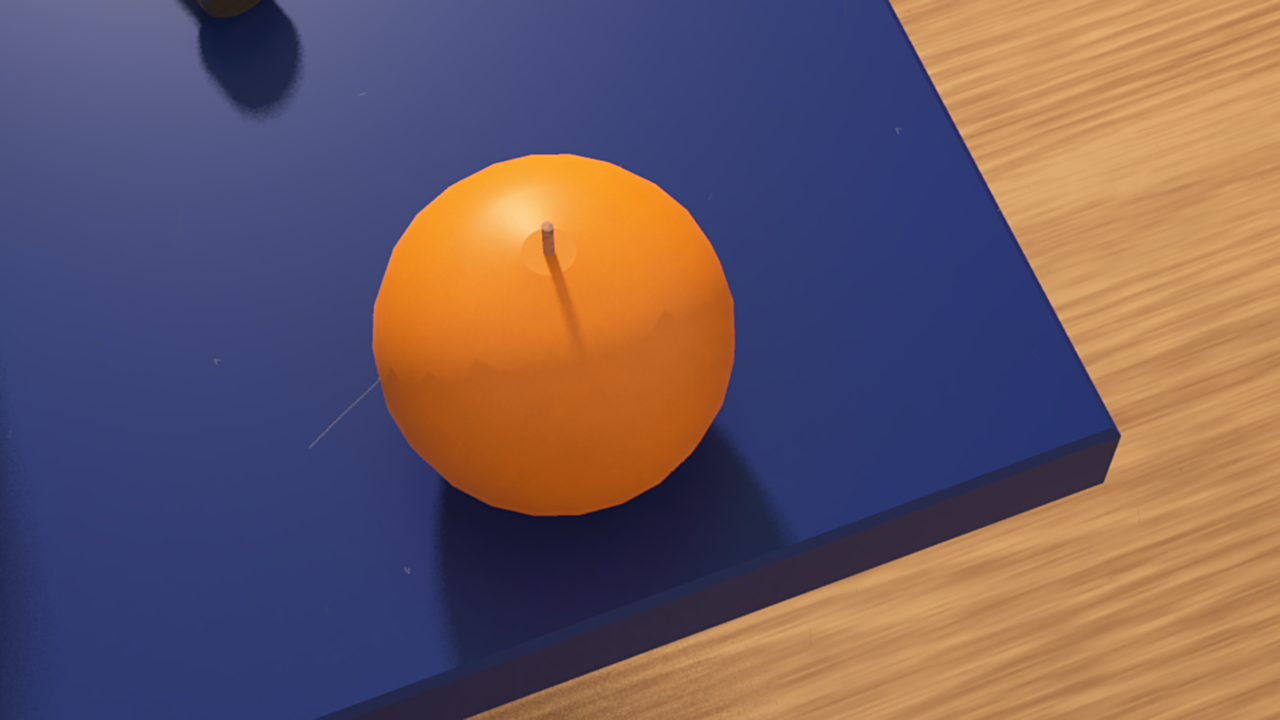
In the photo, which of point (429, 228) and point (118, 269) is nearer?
point (429, 228)

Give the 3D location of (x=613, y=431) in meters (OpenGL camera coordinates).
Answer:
(-0.005, -0.015, -0.532)

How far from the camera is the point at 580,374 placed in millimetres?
526

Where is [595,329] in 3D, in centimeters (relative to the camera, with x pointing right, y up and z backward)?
(-0.9, 0.6, -52.6)

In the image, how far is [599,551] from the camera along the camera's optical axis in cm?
57.9

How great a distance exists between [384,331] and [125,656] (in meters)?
0.095

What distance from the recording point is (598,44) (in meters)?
0.643

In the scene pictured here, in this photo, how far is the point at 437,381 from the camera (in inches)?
20.99

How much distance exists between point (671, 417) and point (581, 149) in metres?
0.112

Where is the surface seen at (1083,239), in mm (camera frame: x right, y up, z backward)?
(270, 73, -1567)

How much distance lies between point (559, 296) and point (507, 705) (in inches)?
36.49

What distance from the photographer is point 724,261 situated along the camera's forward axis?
2.014ft

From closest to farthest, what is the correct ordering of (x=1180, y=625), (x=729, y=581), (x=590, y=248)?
(x=590, y=248) < (x=729, y=581) < (x=1180, y=625)

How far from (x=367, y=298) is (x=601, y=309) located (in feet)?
0.328

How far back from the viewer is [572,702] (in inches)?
56.29

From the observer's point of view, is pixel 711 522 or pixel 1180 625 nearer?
pixel 711 522

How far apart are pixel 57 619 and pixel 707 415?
152 mm

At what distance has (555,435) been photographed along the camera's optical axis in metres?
0.530

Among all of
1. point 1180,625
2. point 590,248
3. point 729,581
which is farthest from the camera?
point 1180,625

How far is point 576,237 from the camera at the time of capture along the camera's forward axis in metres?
0.533

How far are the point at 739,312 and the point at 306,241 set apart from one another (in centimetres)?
10.5

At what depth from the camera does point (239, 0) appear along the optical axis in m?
0.641
